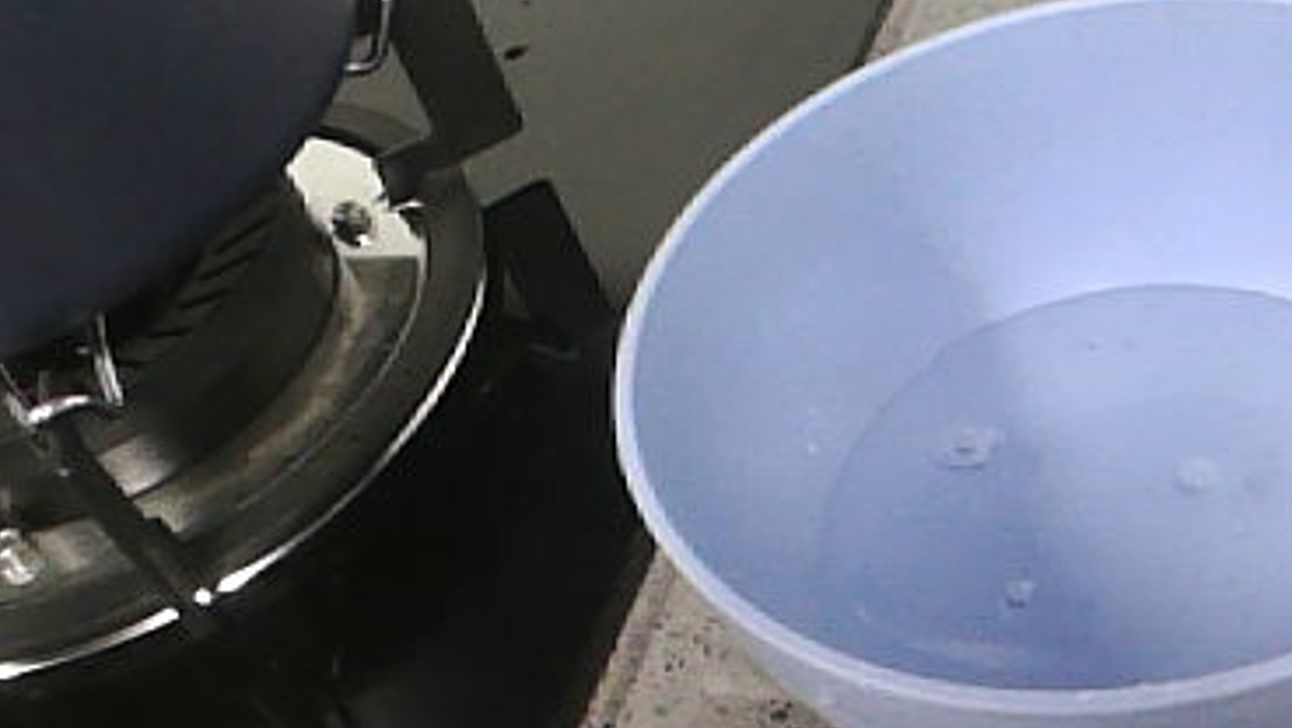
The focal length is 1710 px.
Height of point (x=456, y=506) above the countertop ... 0.0 inches
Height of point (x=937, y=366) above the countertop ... 0.8 inches
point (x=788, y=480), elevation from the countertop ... 1.2 inches
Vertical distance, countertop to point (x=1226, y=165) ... 1.9 inches
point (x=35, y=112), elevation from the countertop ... 4.2 inches
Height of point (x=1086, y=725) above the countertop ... 2.7 inches
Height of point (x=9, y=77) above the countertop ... 4.5 inches
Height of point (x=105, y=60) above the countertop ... 4.2 inches
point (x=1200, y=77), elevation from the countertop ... 2.4 inches
